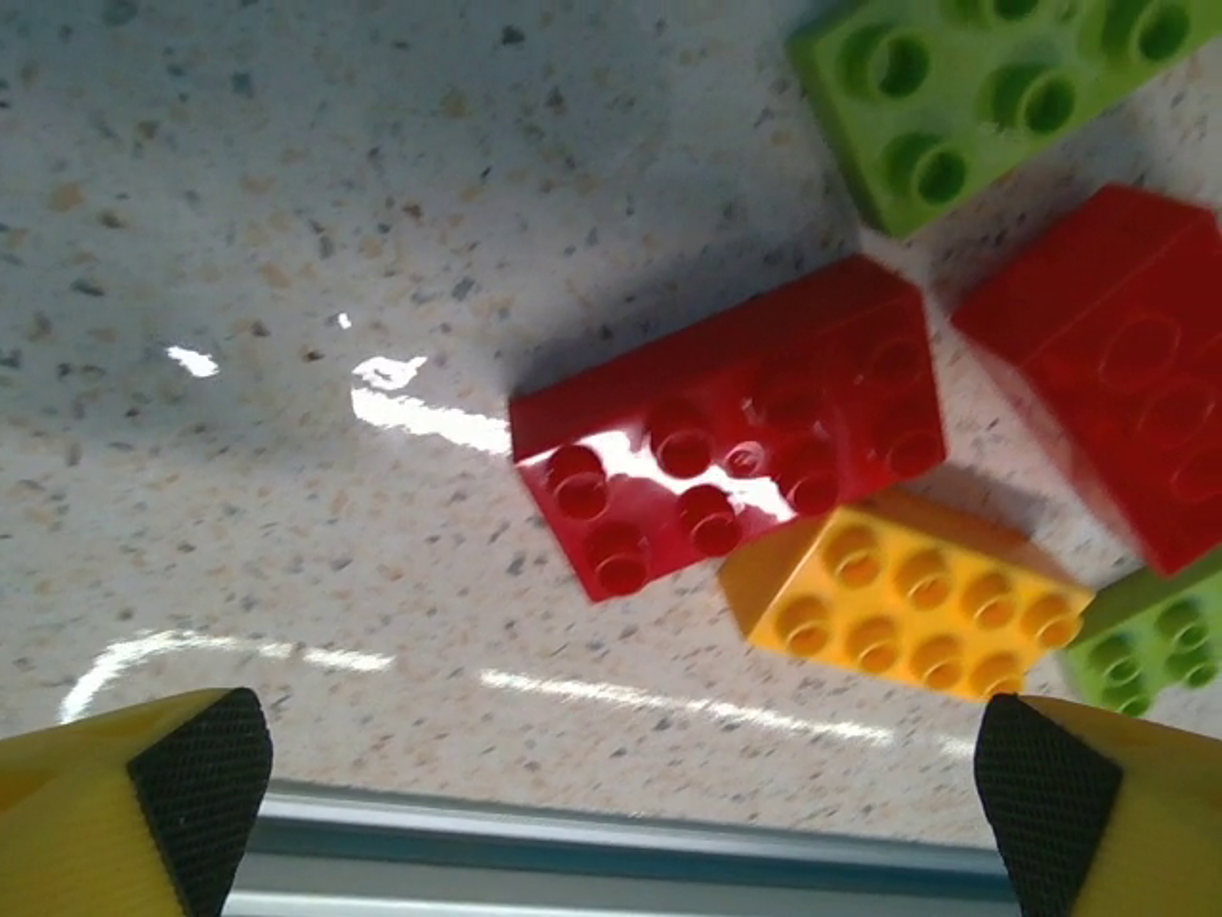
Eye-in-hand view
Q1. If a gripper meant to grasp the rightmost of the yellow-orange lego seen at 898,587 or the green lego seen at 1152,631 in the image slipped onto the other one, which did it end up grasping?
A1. the yellow-orange lego

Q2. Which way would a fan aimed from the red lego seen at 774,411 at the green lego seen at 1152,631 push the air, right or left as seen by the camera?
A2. right

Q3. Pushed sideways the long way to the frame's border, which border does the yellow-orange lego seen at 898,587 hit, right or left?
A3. left

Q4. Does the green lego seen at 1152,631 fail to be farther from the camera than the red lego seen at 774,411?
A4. no

